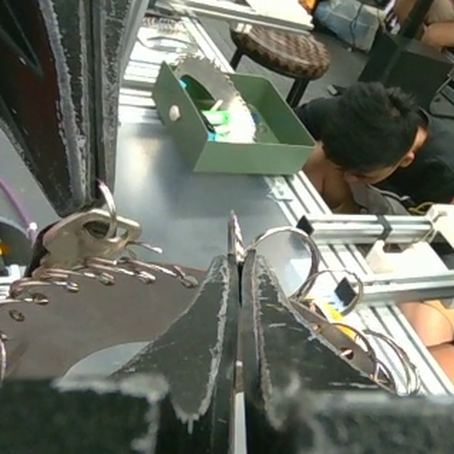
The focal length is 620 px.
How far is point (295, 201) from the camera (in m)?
0.903
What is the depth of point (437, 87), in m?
3.410
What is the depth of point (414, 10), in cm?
336.4
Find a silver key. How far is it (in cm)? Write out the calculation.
Position in the image: (73, 244)
Edges: (46, 247), (140, 225)
Span in pixels = √((140 - 46)² + (247 - 225)²) = 97 px
Physical span ≈ 2.5 cm
Depth = focal length × physical span / span in pixels = 620 × 2.5 / 97 = 16.0 cm
